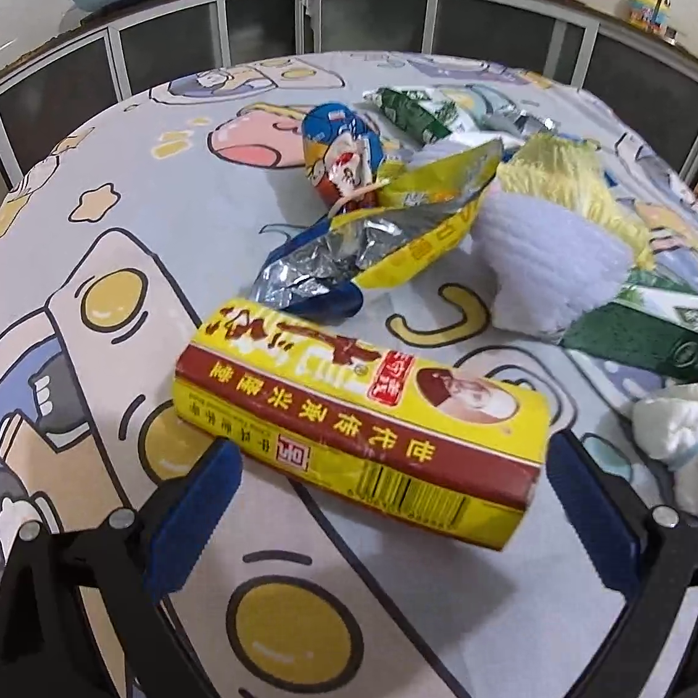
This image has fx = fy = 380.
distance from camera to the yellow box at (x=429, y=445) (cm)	10.1
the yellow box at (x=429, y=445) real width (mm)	47
